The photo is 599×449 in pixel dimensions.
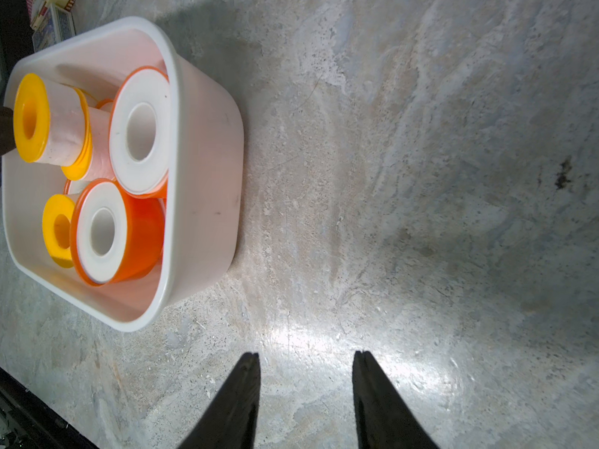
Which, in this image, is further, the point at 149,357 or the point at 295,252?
the point at 149,357

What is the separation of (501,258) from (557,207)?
2.8 centimetres

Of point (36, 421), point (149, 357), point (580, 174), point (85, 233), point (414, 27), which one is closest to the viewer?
point (580, 174)

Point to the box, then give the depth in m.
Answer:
(204, 156), 0.134 m

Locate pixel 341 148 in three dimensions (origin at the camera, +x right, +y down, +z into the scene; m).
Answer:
(0.025, -0.041, 0.146)

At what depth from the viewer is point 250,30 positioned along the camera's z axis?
172 mm

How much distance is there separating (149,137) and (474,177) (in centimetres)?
18.2

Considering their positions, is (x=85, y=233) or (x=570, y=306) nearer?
(x=570, y=306)

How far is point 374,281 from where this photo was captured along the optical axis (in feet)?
0.46

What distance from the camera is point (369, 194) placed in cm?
14.0

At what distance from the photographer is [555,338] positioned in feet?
0.35

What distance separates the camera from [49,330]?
0.35 m

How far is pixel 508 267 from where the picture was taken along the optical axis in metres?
0.11

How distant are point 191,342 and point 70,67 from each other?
221 mm

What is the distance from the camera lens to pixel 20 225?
0.24 metres

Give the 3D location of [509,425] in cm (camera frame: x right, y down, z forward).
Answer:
(9.5, 8.5, 11.5)

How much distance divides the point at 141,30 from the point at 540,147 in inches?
7.92

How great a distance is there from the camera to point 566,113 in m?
0.10
